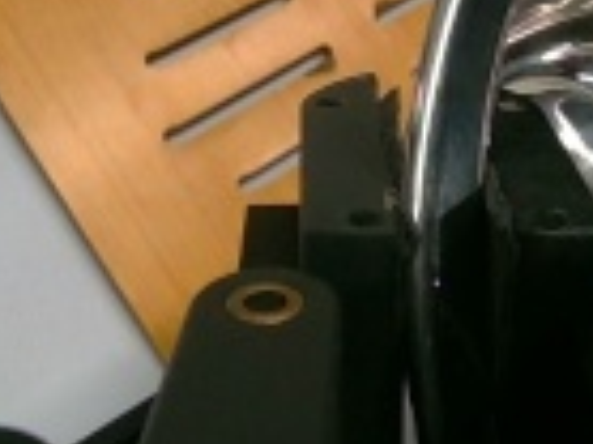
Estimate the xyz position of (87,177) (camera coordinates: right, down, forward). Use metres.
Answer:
(-0.038, -0.008, 0.170)

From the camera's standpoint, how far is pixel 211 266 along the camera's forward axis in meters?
0.173

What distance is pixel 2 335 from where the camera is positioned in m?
0.162

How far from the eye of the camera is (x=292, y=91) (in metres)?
0.187

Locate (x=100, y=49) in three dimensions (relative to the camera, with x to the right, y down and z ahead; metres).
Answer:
(-0.037, -0.033, 0.176)

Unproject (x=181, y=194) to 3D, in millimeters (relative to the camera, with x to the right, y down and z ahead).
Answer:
(-21, -6, 175)

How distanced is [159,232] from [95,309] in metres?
0.017

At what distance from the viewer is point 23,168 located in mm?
170

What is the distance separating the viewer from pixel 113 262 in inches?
6.61

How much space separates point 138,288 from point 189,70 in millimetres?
44

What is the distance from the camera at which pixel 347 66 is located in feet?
0.631

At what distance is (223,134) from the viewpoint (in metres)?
0.180

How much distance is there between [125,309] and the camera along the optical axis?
17.0cm

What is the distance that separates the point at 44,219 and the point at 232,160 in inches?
1.43

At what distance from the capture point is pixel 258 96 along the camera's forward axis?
0.606 ft
